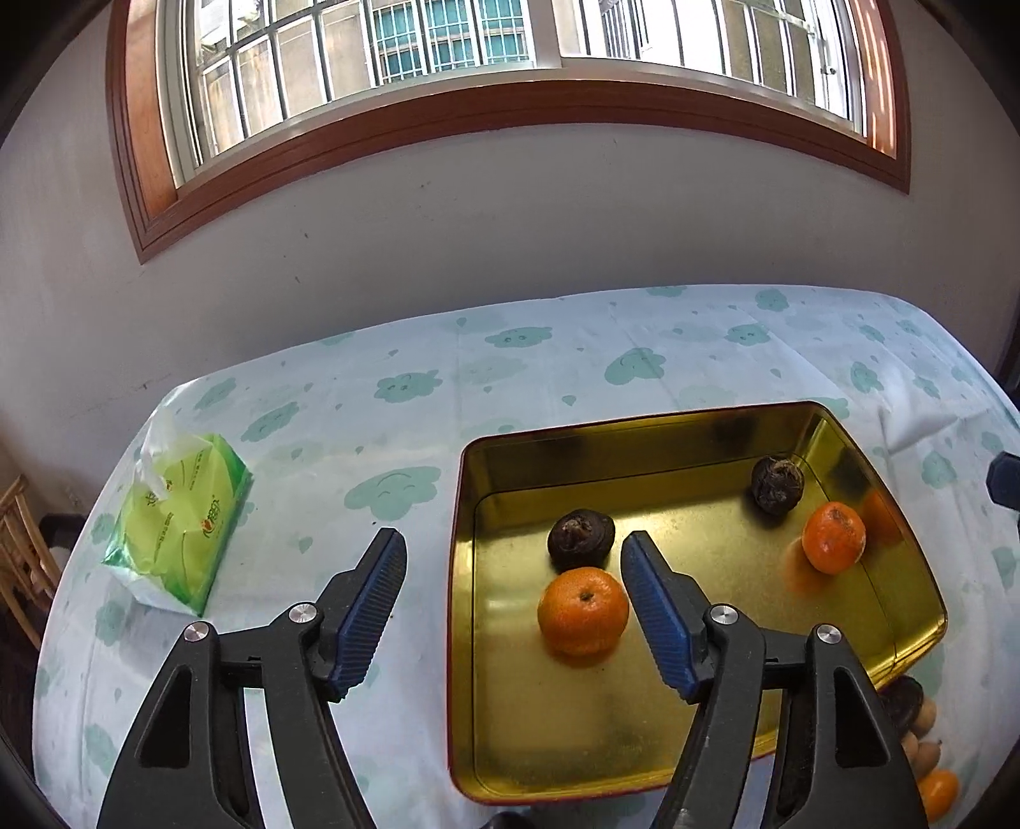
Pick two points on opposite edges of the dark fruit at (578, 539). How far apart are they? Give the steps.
True size ≈ 3.5 cm
Edges: (547, 543), (614, 535)
Size in pixels = √((614 - 547)² + (543 - 535)²) = 67 px
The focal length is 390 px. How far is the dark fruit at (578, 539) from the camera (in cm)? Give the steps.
Depth = focal length × true size / size in pixels = 390 × 3.5 / 67 = 20.4 cm
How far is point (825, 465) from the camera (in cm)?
19.9
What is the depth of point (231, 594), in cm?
19.8
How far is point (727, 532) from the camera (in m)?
0.201
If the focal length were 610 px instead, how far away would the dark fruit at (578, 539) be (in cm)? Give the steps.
Depth = focal length × true size / size in pixels = 610 × 3.5 / 67 = 31.9 cm
